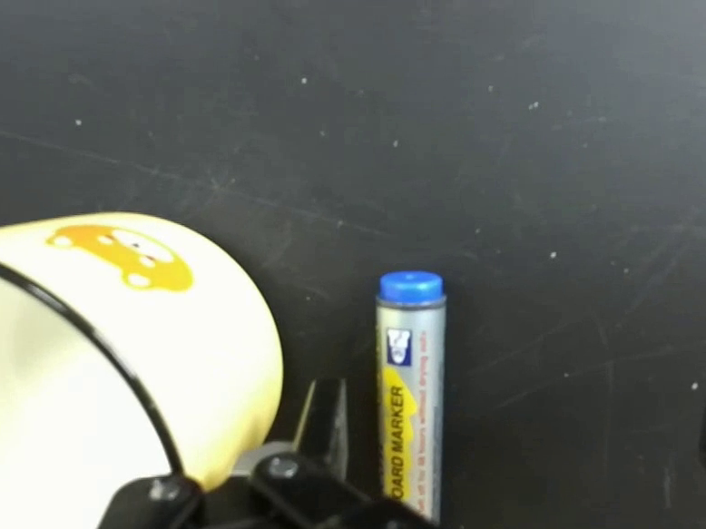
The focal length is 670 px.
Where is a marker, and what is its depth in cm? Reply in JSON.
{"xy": [412, 389], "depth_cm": 17.9}
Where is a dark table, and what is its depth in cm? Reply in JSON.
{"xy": [593, 209], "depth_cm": 18.0}
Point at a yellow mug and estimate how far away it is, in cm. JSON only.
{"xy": [220, 328], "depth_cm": 16.4}
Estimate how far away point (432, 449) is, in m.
0.187
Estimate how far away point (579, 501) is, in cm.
20.5
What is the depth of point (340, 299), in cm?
19.4
